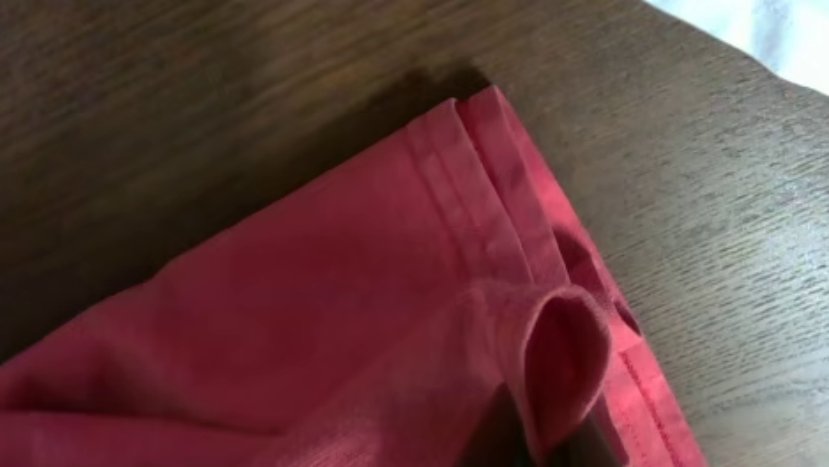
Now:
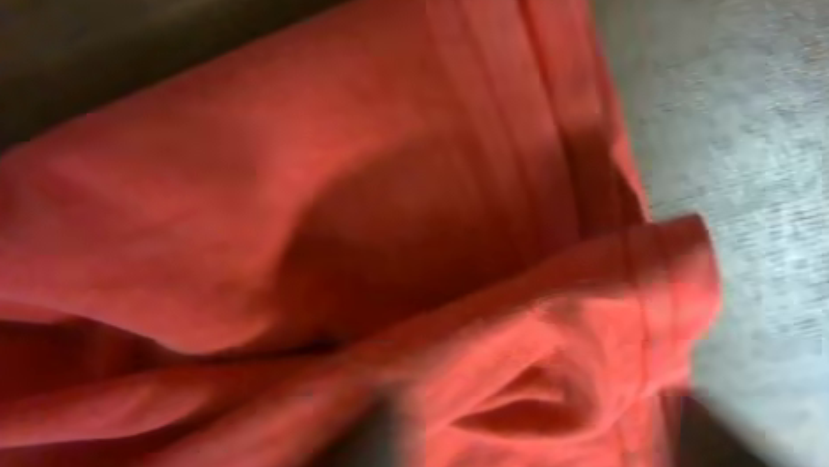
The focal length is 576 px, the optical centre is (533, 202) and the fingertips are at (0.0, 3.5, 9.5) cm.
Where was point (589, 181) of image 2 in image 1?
[538, 248]
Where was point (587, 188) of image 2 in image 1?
[538, 254]
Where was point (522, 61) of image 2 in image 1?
[477, 173]
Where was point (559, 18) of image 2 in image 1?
[498, 140]
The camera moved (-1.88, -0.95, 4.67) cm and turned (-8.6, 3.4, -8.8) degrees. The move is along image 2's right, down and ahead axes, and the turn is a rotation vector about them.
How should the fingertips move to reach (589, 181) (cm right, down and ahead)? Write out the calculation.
In image 1: (538, 248)
Lens distortion: small
With the camera's turn undone = (538, 248) rotated by (8.6, -3.4, 8.8) degrees = (503, 159)
Parallax in x = 503 - 589 = -86 px
Pixels from centre = 503 - 533 = -30 px
Depth = (focal length * move right - pixels from centre * move ahead) / parallax = (576 * (-1.88) - (-30) * 4.67) / (-86) = (-1082.88 - (-140.1)) / (-86) = -942.78 / (-86) = 11.0 cm
Right of the camera = (x - centre x) * depth / focal length = (589 - 533) * 11.0 / 576 = 1.1 cm
Down from the camera = (y - centre y) * depth / focal length = (181 - 202) * 11.0 / 576 = -0.4 cm
Offset = (right, down, depth) - fingertips = (1.1, -0.4, 11.0) - (0.0, 3.5, 9.5) = (1.1, -3.9, 1.5) cm
Would closing now pinch that exact spot? no
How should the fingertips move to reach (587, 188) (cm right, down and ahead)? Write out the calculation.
In image 1: (538, 254)
Lens distortion: small
With the camera's turn undone = (538, 254) rotated by (8.6, -3.4, 8.8) degrees = (503, 165)
Parallax in x = 503 - 587 = -84 px
Pixels from centre = 503 - 533 = -30 px
Depth = (focal length * move right - pixels from centre * move ahead) / parallax = (576 * (-1.88) - (-30) * 4.67) / (-84) = (-1082.88 - (-140.1)) / (-84) = -942.78 / (-84) = 11.2 cm
Right of the camera = (x - centre x) * depth / focal length = (587 - 533) * 11.2 / 576 = 1.0 cm
Down from the camera = (y - centre y) * depth / focal length = (188 - 202) * 11.2 / 576 = -0.3 cm
Offset = (right, down, depth) - fingertips = (1.0, -0.3, 11.2) - (0.0, 3.5, 9.5) = (1.0, -3.8, 1.7) cm
Would closing now pinch that exact spot? no
